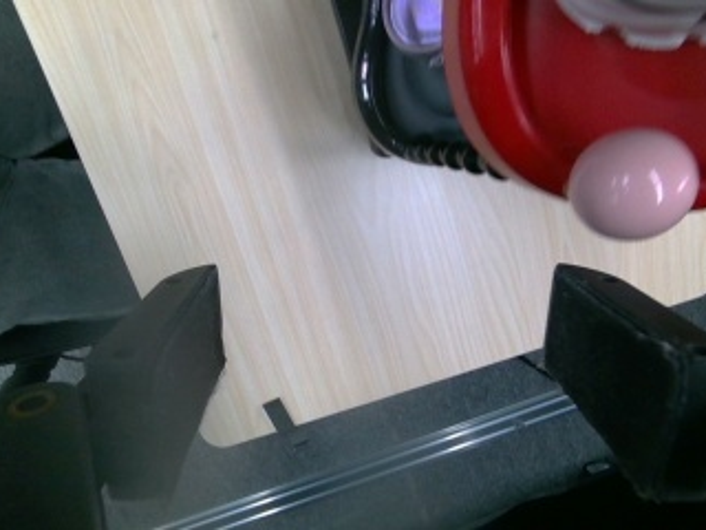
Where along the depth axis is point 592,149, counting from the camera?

0.139 m

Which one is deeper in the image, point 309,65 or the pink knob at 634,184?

point 309,65

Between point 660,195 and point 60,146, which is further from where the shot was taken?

point 60,146

